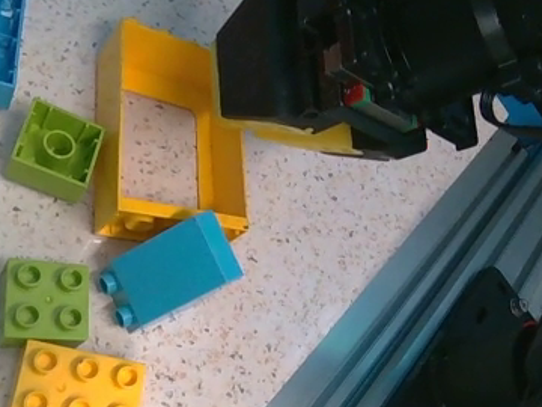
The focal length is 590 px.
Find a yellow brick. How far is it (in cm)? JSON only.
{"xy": [77, 389], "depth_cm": 22.6}
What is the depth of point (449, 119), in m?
0.23
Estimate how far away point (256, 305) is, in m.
0.30
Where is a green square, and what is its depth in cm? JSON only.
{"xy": [47, 299], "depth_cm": 23.0}
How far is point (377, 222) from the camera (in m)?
0.37
